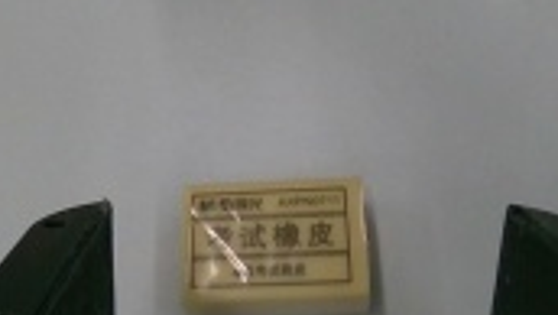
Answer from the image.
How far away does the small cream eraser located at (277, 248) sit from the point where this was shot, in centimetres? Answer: 12.2
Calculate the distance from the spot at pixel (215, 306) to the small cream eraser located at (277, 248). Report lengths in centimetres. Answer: 1.5
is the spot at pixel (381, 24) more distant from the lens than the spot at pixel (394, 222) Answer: yes
